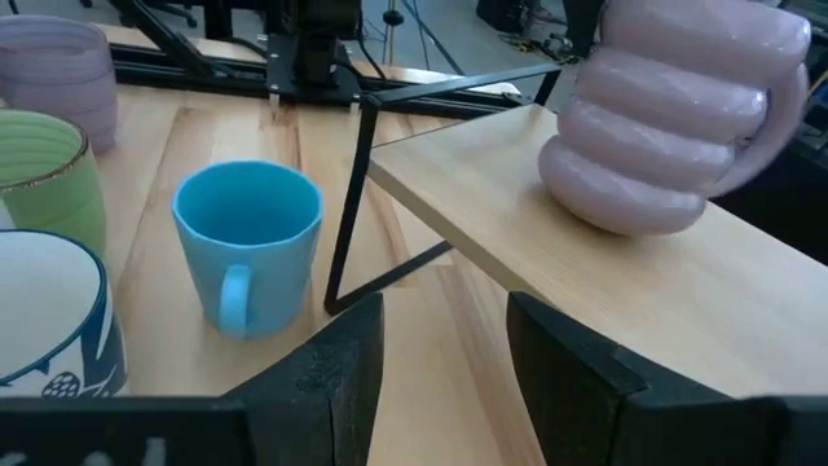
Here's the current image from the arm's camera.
- Picture this frame reflected across its horizontal center line. On which side of the blue mug @ (249, 202), left or right, does the ribbed lilac mug @ (56, 58) land?
- left
- Looking through the camera, which side of the blue mug @ (249, 202) does the ribbed lilac mug @ (56, 58) sit on, left or right?
- left
- For someone being photographed and looking back at this camera, is the wooden board @ (705, 295) on their left or right?
- left
